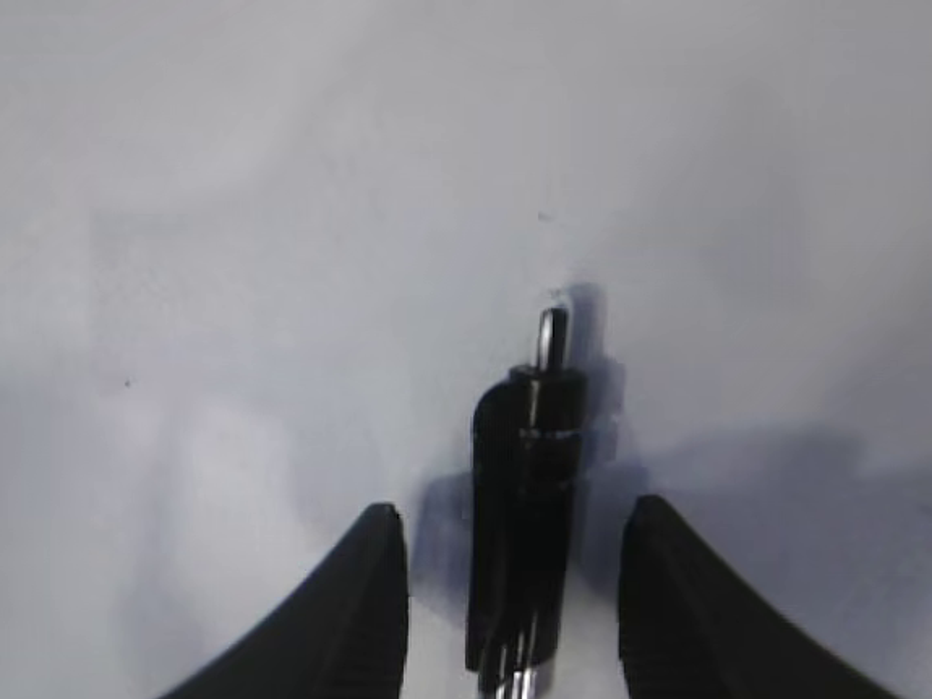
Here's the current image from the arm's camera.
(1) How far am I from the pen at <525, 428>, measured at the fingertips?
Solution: 18 mm
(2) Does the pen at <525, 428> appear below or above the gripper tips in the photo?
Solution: above
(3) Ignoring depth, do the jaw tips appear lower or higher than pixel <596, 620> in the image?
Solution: higher
